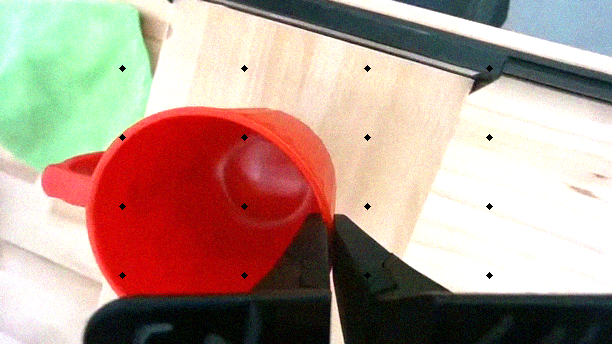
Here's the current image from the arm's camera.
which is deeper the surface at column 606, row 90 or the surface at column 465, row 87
The surface at column 606, row 90
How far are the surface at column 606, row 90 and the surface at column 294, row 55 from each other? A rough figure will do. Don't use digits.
Twenty-nine centimetres
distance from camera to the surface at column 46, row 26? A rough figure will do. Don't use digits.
Thirty-five centimetres
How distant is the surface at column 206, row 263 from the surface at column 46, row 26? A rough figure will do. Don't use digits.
Thirty-nine centimetres
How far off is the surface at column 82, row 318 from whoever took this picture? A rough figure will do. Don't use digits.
Forty-two centimetres
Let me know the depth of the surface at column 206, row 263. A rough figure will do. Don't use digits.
Fourteen centimetres
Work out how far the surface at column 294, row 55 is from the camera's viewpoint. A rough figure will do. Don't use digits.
Twenty centimetres
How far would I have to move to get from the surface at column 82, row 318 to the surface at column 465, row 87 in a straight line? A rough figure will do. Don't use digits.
Fifty-two centimetres
